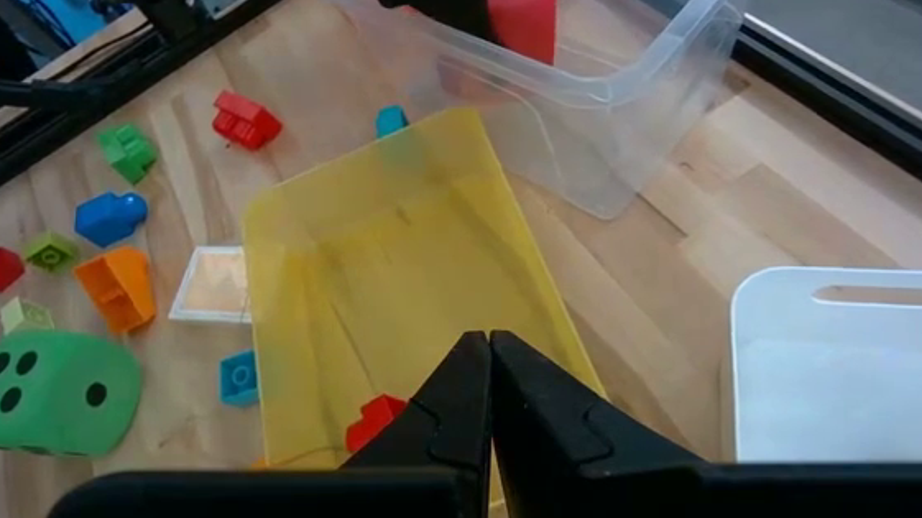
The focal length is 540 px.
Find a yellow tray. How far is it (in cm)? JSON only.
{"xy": [391, 273], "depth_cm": 41.7}
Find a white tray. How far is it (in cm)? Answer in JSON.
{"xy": [852, 364], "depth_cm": 29.7}
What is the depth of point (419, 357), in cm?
37.8
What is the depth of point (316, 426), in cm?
37.0
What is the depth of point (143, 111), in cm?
61.5
